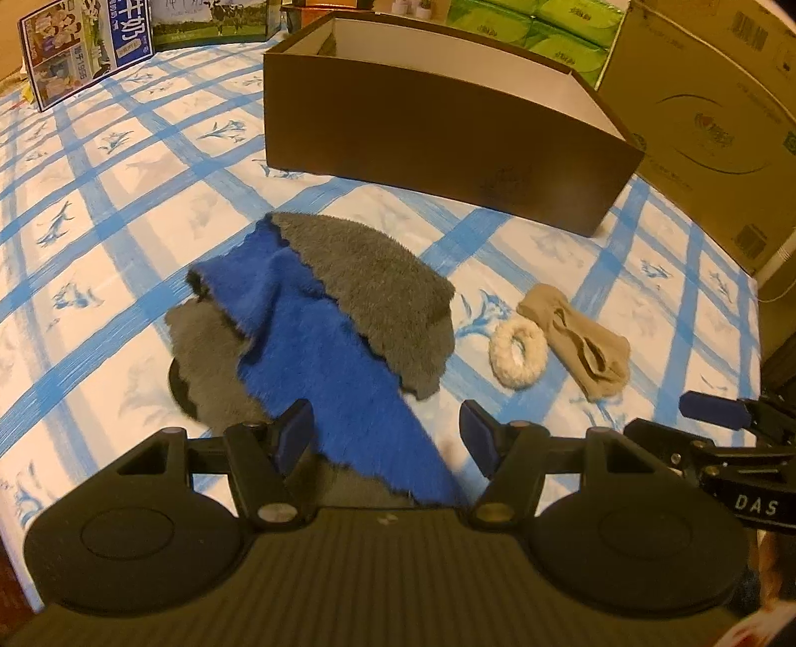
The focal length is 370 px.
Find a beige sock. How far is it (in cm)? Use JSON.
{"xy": [595, 356], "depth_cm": 24.2}
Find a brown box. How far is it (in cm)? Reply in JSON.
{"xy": [432, 108], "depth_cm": 26.1}
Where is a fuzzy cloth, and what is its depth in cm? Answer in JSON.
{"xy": [396, 299], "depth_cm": 21.1}
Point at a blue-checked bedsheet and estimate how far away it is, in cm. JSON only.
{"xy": [145, 176], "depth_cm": 30.2}
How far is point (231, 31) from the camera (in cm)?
54.8
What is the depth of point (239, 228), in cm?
27.9
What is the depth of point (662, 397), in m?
0.249
